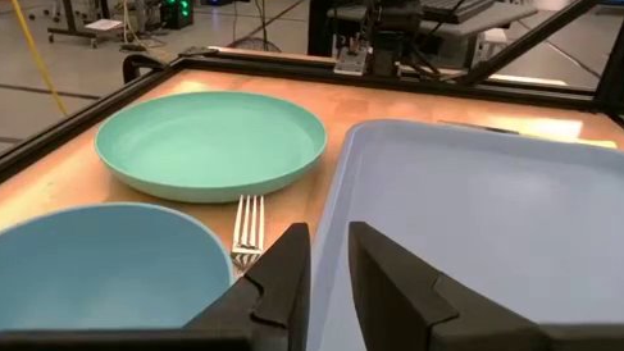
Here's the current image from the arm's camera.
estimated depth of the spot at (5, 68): 133 in
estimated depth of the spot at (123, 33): 171 in
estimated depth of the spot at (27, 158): 18 in
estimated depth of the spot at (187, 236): 10 in
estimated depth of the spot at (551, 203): 18 in
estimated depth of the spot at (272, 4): 161 in
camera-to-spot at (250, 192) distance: 15 in
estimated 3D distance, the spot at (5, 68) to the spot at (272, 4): 98 in
